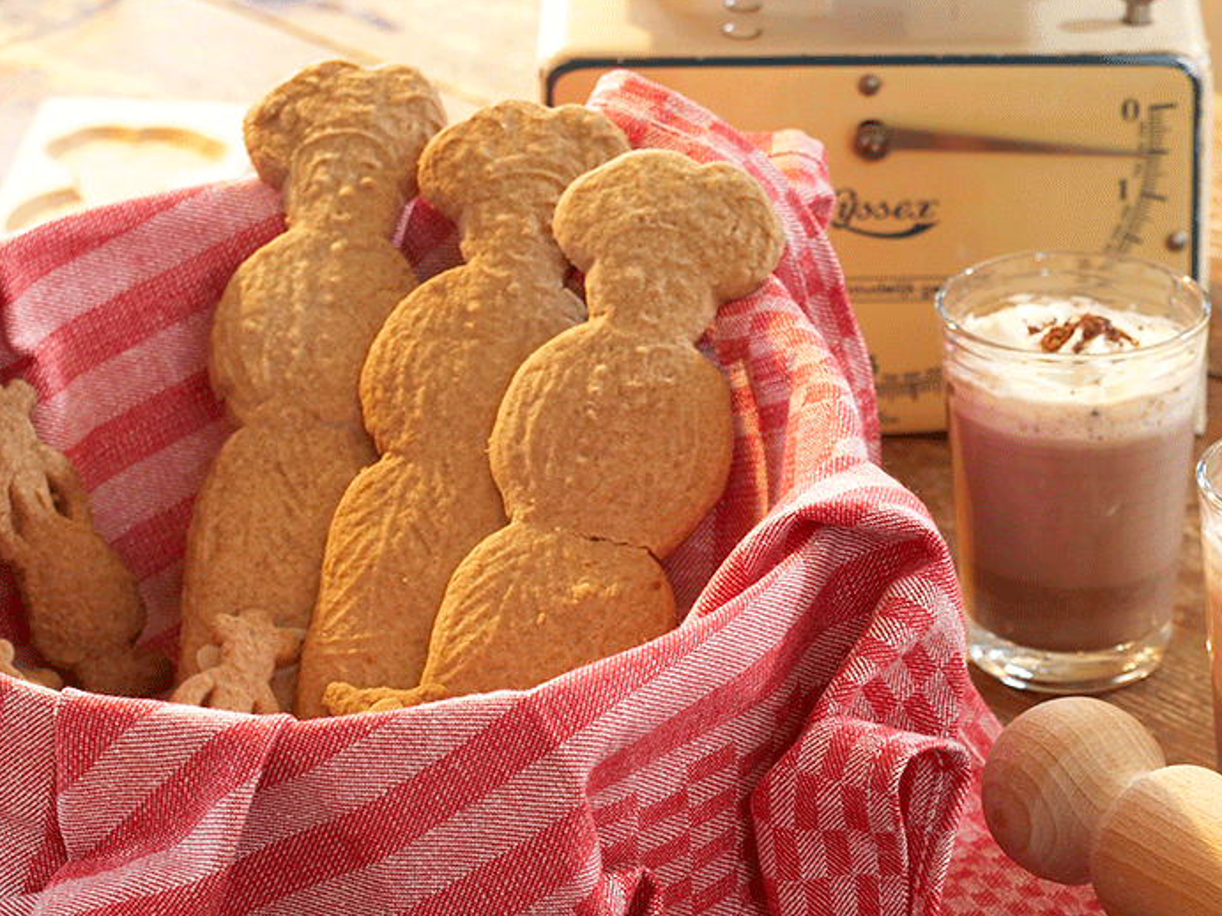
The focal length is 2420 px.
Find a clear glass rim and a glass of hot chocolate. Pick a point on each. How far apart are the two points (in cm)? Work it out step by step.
Clear glass rim: pixel (1079, 359), depth ≈ 57.6 cm
Glass of hot chocolate: pixel (1070, 458), depth ≈ 58.5 cm
Difference in the image plane ≈ 2.4 cm
Depth difference = 58.5 - 57.6 = 0.9 cm
Straight-line distance = sqrt(difference in the image plane^2 + depth difference^2) = sqrt(2.4^2 + 0.9^2) = 2.6 cm
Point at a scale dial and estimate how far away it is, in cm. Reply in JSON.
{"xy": [968, 170], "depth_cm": 68.6}
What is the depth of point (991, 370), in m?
0.59
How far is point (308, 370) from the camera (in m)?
0.54
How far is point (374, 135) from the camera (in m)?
0.56
